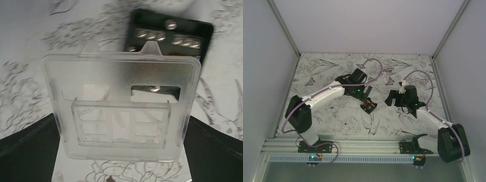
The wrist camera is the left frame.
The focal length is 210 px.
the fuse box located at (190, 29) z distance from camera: 22.3cm
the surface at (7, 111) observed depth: 26.0cm
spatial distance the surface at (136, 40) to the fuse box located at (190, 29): 5.8cm
